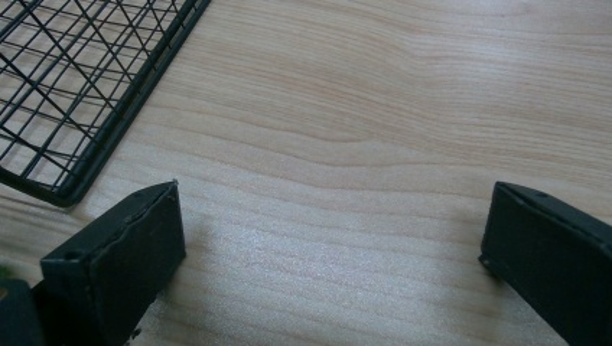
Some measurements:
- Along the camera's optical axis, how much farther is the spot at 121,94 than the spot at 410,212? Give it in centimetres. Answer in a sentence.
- The spot at 121,94 sits 2.2 cm further back.
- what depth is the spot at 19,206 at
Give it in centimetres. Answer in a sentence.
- The spot at 19,206 sits about 10.2 cm away.
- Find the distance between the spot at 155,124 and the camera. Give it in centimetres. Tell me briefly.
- About 11.7 cm from the camera.
